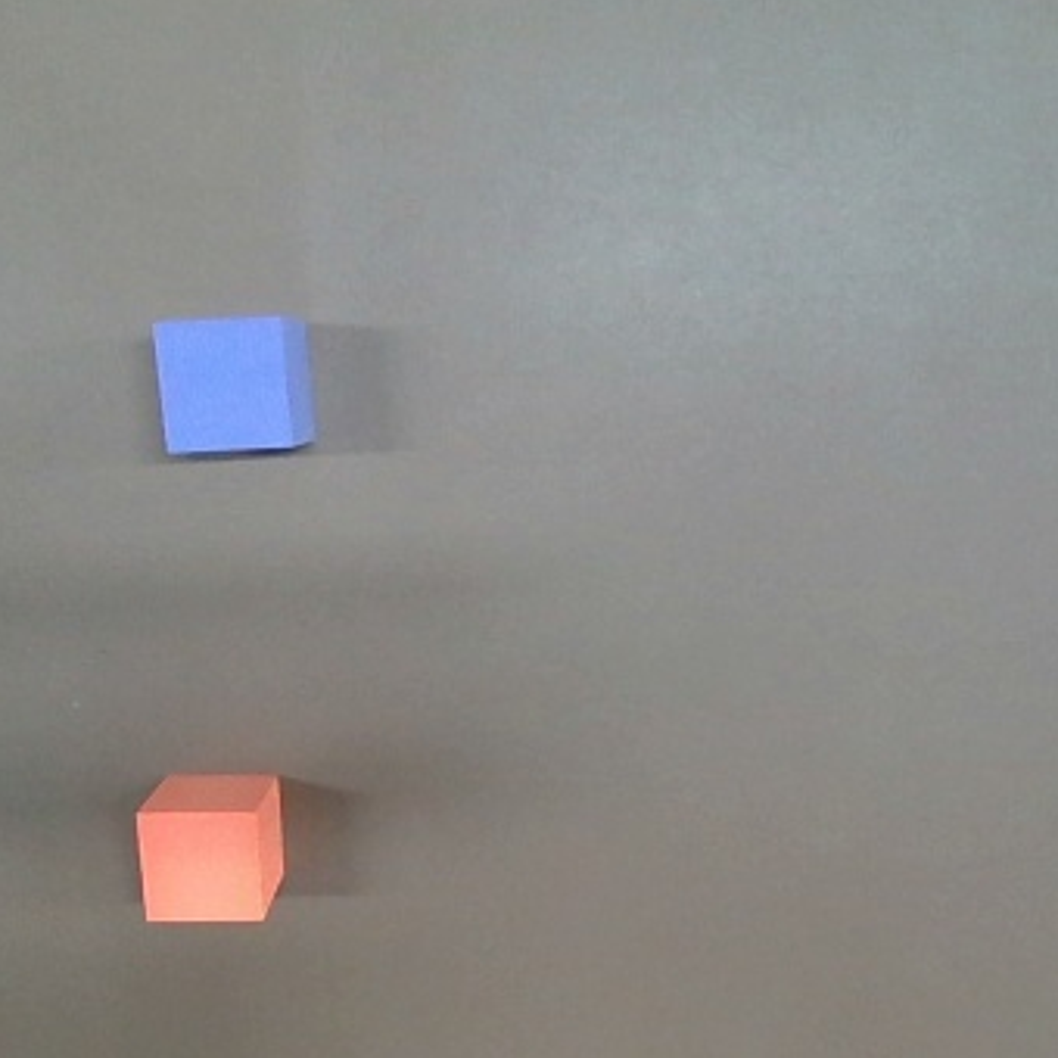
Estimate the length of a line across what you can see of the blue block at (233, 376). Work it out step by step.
True size ≈ 5.9 cm
Edge pixels: (230, 319), (238, 450)
Apparent size = √((238 − 230)² + (450 − 319)²) = 131 px
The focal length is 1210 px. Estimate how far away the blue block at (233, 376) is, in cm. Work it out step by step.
Distance = focal length × true size / apparent size = 1210 × 5.9 / 131 = 54.5 cm
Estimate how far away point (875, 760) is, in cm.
66.5
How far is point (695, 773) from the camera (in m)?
0.67
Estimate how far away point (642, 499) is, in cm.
63.1
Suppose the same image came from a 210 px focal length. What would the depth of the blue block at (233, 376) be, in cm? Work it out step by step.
Distance = focal length × true size / apparent size = 210 × 5.9 / 131 = 9.5 cm
